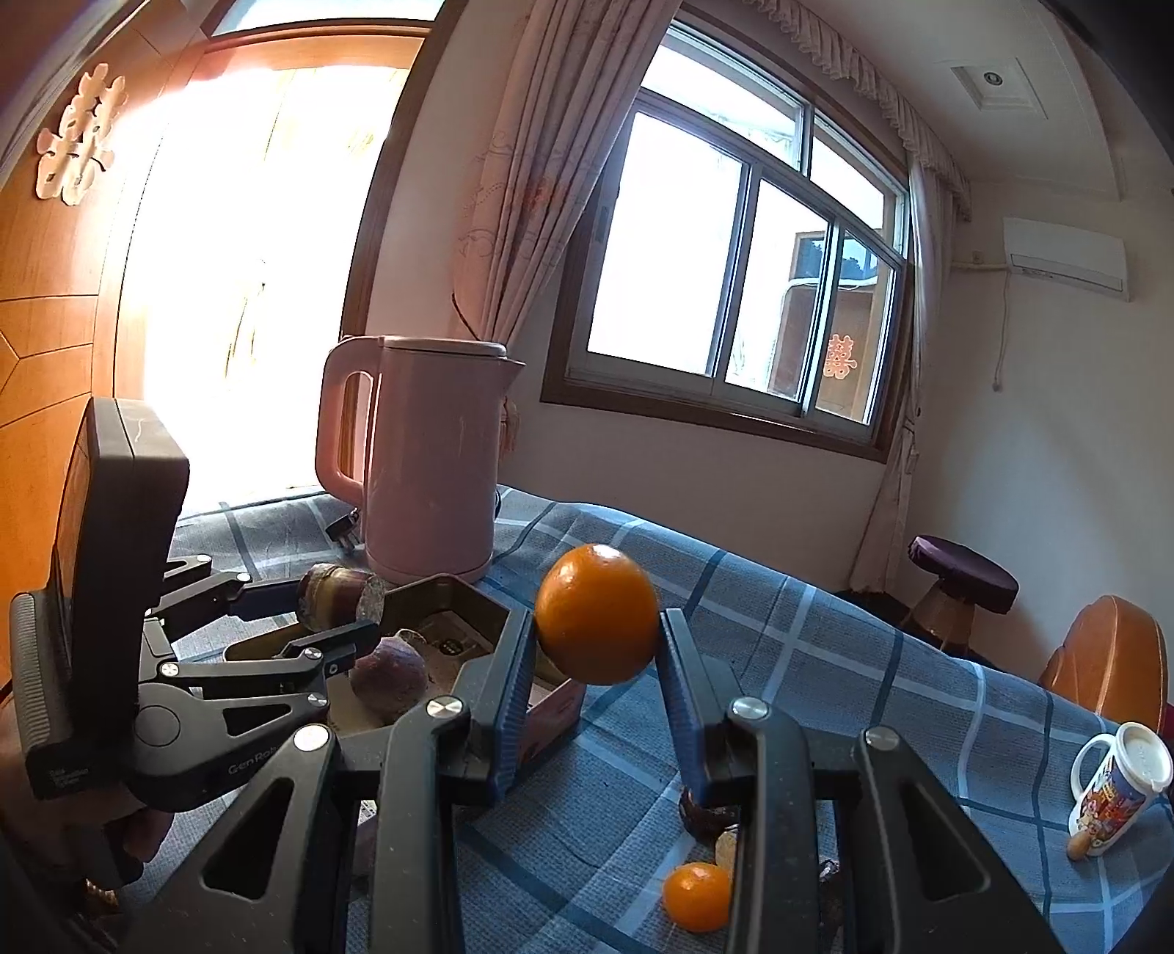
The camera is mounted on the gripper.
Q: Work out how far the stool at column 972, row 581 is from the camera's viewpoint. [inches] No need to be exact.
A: 53in
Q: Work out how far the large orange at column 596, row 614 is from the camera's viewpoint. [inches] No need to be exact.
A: 4in
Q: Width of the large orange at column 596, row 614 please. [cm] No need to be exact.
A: 3cm
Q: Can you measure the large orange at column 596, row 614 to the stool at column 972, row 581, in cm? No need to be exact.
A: 202cm
